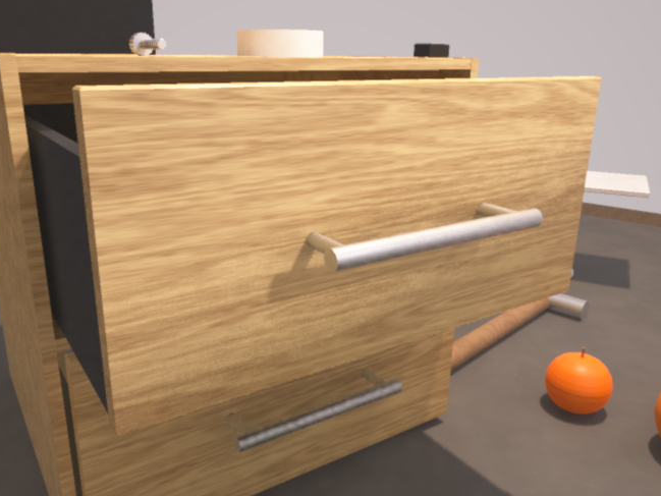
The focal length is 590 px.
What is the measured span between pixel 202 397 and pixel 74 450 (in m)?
0.177

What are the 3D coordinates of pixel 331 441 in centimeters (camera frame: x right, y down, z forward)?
(0.1, 15.9, 49.0)

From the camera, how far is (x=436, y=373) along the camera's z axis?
1.785ft

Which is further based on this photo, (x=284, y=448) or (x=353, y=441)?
(x=353, y=441)

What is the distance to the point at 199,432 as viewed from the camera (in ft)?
1.351

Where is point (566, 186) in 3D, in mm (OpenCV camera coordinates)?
(157, -41, 402)

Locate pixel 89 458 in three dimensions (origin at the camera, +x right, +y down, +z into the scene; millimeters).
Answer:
(-152, 133, 369)

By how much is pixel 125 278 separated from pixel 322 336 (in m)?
0.112

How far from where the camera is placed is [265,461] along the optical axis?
454 millimetres

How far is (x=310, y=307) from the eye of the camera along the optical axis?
0.303 meters

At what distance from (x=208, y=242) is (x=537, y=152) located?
22.3cm

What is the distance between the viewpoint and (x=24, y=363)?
1.484 ft

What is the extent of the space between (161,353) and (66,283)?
0.302 ft

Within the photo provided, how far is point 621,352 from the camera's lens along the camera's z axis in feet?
2.350

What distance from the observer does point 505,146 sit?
356mm

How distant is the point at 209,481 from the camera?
42.8 centimetres

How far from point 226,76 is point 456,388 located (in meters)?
0.429

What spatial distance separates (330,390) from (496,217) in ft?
0.721

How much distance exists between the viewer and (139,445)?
387mm
